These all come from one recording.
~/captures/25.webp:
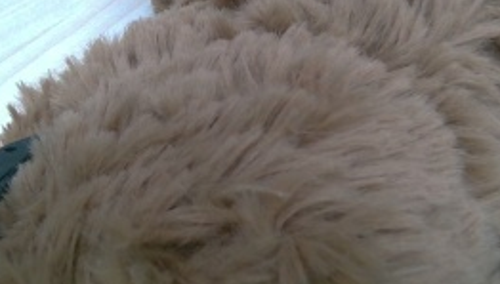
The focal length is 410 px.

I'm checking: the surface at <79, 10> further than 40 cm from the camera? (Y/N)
N
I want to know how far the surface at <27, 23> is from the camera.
18.1 cm
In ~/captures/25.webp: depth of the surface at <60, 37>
18.0 cm
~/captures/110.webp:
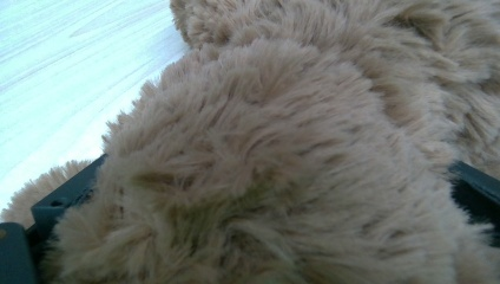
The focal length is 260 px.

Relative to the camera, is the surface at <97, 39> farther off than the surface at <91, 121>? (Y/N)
Y
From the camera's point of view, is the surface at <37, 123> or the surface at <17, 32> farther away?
The surface at <17, 32>
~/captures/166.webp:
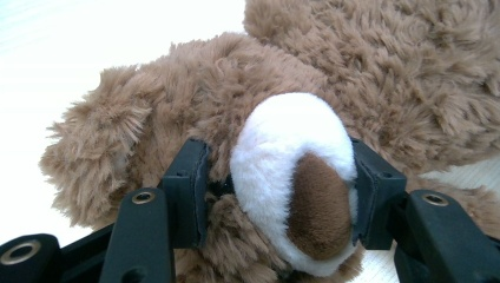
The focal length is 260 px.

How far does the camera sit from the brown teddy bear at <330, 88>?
13.8 cm
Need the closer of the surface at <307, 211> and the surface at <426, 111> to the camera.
The surface at <307, 211>
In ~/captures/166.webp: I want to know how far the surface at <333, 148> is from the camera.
8.7 cm
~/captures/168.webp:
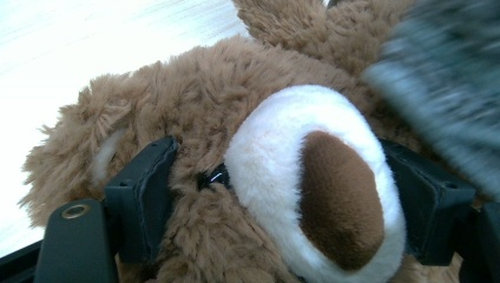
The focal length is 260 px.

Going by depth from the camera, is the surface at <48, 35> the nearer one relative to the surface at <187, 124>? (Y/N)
N
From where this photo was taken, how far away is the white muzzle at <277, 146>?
7.7 cm
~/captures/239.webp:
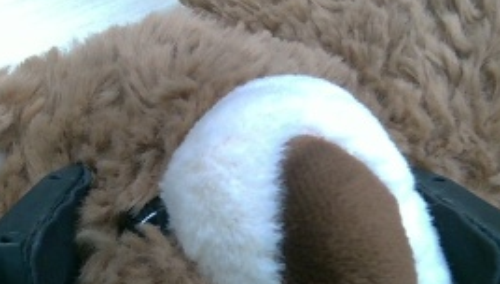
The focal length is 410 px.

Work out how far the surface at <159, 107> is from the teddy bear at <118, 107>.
1.2 cm
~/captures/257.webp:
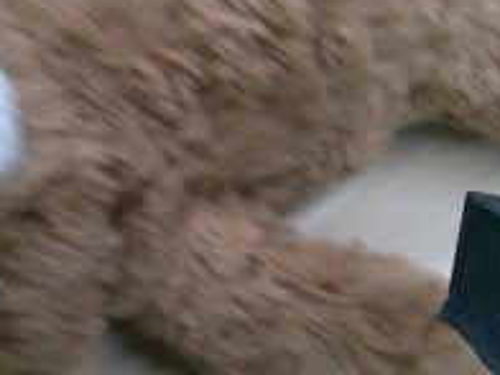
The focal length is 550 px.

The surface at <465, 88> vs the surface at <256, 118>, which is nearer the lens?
The surface at <256, 118>
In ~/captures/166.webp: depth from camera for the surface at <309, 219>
8.0 cm
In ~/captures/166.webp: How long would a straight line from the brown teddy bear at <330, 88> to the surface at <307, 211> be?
8.0 cm
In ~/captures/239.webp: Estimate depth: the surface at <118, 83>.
10.9 cm
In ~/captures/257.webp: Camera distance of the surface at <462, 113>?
21.2 cm
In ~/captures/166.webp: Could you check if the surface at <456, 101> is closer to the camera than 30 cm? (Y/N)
Y
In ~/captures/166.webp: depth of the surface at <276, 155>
8.4 cm
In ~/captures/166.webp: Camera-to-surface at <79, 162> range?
9.4 cm
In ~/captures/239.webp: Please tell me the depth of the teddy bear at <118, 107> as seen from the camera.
10.5 cm
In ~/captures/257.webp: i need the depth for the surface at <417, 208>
22.2 cm
